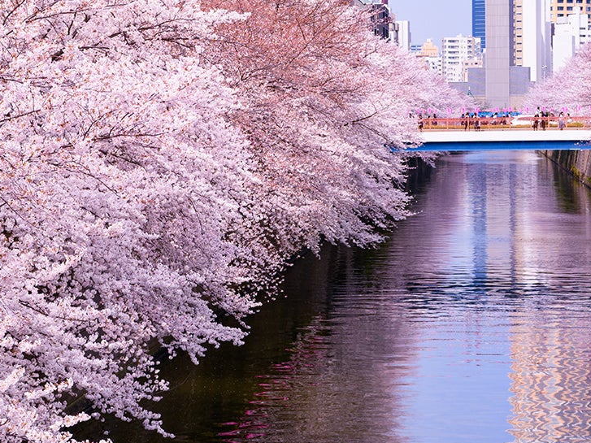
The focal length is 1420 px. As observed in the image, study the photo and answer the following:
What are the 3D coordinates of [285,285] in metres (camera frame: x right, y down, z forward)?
(-0.33, 2.10, 46.74)

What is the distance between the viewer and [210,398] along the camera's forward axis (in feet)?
95.4

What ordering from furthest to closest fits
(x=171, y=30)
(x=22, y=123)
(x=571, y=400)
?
1. (x=571, y=400)
2. (x=171, y=30)
3. (x=22, y=123)

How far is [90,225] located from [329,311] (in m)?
29.1

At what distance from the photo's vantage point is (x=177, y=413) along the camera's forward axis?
89.9ft

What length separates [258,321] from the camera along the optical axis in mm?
39216

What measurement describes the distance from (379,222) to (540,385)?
77.8 ft

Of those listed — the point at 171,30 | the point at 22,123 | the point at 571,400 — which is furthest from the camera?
the point at 571,400

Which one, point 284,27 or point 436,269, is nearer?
point 284,27

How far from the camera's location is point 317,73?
135 feet

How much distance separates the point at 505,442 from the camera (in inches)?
1023

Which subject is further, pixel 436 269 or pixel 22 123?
pixel 436 269

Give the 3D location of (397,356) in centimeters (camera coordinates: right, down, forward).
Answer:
(243, 322, 3449)

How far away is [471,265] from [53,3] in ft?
141

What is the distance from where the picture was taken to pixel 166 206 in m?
19.3

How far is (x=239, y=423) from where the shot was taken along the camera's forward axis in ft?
88.2

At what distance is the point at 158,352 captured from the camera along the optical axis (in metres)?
31.6

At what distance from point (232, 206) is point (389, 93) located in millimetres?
43724

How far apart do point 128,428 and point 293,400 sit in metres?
4.36

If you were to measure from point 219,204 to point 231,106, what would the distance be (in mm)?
1437

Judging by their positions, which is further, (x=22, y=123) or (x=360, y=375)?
(x=360, y=375)

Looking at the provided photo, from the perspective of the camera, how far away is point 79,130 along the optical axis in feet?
37.9

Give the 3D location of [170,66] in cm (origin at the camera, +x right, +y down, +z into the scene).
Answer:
(-138, -172, 1563)
